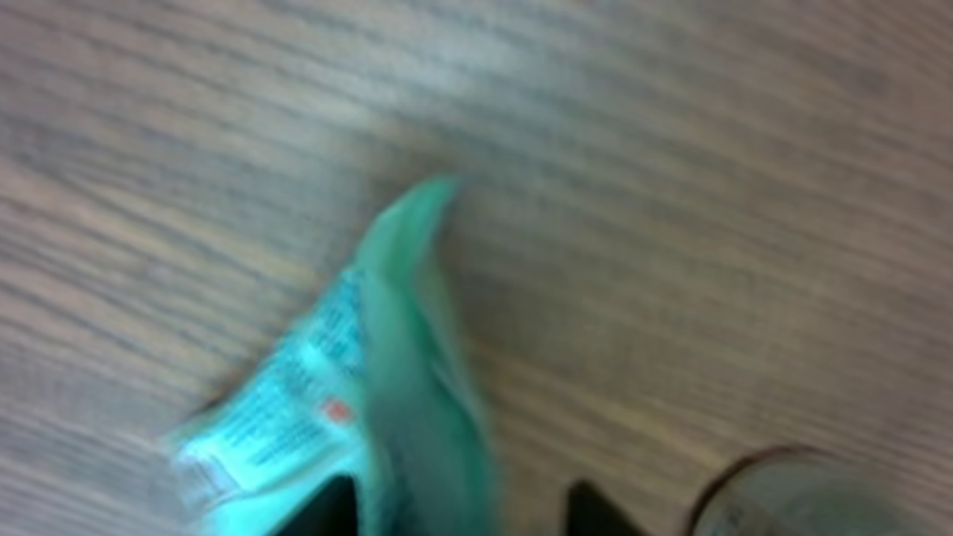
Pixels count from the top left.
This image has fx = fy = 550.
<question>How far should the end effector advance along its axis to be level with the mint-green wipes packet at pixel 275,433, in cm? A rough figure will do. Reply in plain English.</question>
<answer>The fingertips would come level with the mint-green wipes packet at pixel 275,433 after a forward move of 5cm.</answer>
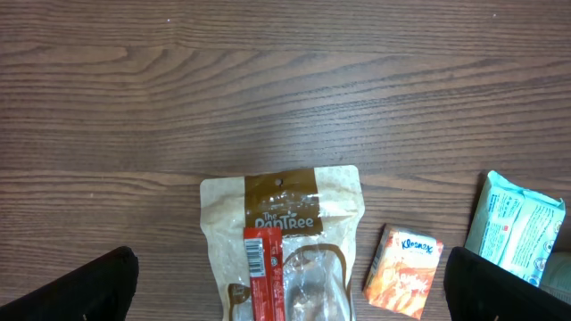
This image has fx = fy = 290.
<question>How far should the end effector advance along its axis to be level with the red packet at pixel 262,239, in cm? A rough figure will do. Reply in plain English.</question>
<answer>The fingertips would come level with the red packet at pixel 262,239 after a forward move of 13cm.</answer>
